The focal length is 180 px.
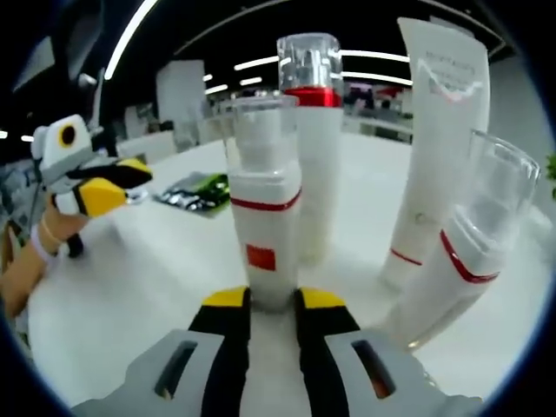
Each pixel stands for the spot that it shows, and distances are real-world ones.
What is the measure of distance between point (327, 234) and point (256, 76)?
16.529 ft

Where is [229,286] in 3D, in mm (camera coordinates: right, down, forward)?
(-36, 60, 131)

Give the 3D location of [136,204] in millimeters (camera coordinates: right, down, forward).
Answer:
(-245, -8, 259)

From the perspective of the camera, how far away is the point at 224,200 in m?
0.247

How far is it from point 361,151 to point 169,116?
168.70 inches

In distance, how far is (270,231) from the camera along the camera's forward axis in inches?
2.99

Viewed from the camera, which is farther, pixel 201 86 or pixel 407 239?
pixel 201 86

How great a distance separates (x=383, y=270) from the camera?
0.405 feet

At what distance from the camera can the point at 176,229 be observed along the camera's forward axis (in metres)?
0.196

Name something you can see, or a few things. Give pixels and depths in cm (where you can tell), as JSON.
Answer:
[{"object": "tall bottle", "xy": [312, 147], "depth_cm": 10.0}, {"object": "white table", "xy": [113, 303]}, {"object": "white tube", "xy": [434, 147]}, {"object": "short pump bottle", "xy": [261, 234], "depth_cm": 7.8}, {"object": "angled bottle", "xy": [461, 256]}]

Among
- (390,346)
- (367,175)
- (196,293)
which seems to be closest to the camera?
(390,346)

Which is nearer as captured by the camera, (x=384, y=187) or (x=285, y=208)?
(x=285, y=208)

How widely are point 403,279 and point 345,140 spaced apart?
0.611 meters

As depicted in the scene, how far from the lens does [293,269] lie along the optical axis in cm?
9.6

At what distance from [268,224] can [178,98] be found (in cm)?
454.3

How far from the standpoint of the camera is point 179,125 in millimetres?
3453

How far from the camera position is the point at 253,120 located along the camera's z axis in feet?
0.192

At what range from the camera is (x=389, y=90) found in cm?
321.5
